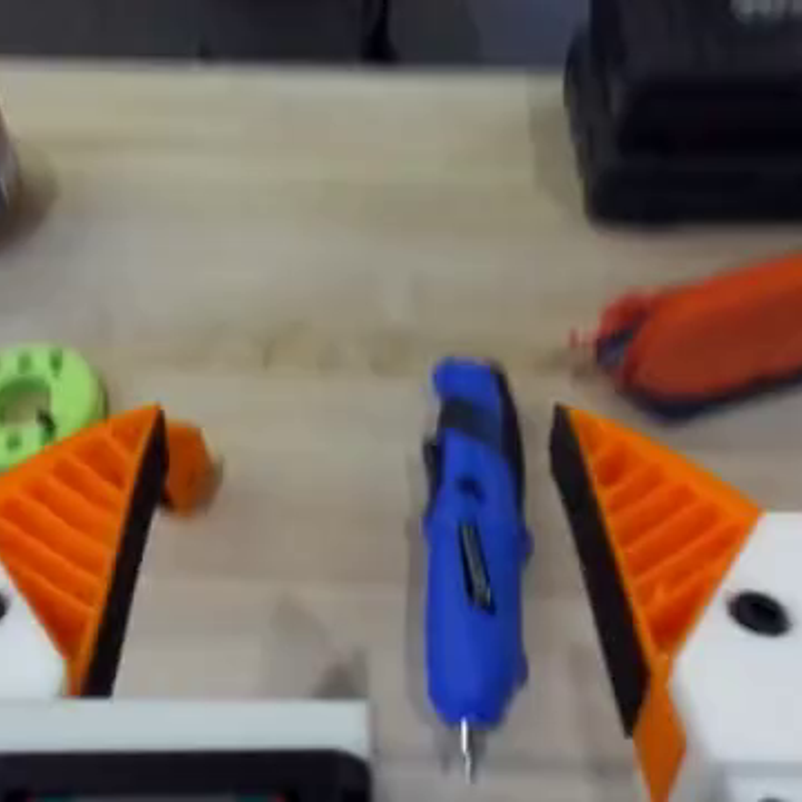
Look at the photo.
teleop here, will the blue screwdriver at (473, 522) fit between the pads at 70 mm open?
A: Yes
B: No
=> A
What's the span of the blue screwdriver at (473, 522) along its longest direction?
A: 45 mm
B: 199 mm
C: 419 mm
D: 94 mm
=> B
